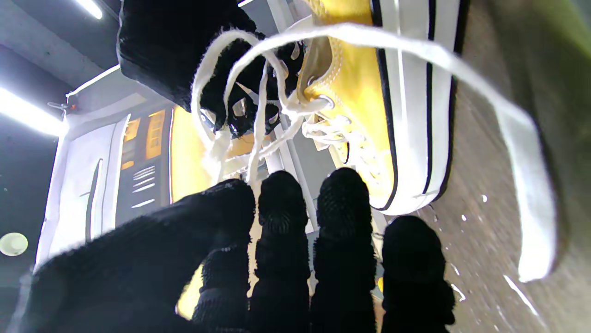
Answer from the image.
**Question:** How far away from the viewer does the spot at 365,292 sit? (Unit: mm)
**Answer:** 94 millimeters

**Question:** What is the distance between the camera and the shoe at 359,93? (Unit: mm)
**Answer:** 130 millimeters

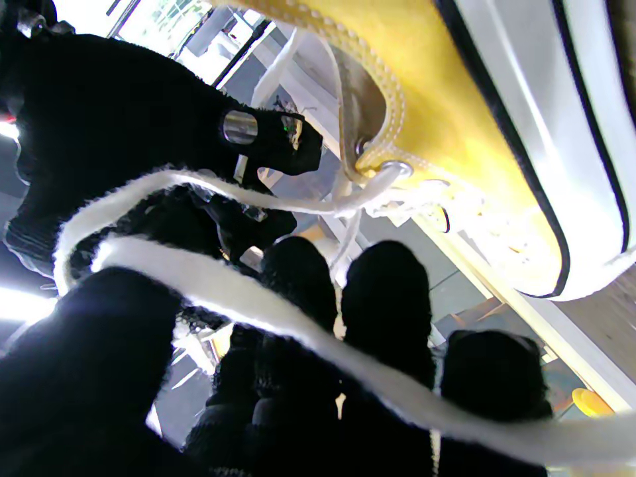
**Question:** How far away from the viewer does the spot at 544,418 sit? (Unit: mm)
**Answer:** 73 millimeters

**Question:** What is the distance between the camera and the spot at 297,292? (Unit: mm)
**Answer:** 85 millimeters

